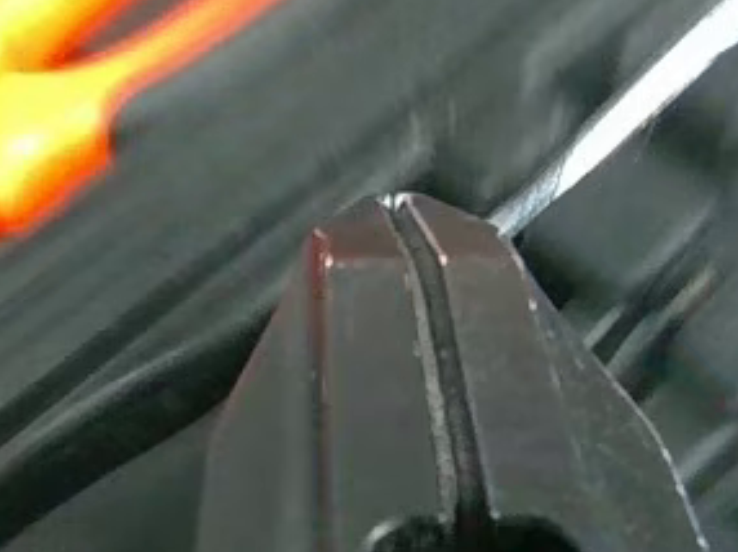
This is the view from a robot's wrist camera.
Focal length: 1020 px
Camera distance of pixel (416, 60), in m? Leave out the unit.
0.144

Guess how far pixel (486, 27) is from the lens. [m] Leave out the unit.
0.147

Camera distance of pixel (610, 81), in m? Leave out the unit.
0.150

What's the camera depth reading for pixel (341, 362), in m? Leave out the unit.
0.066

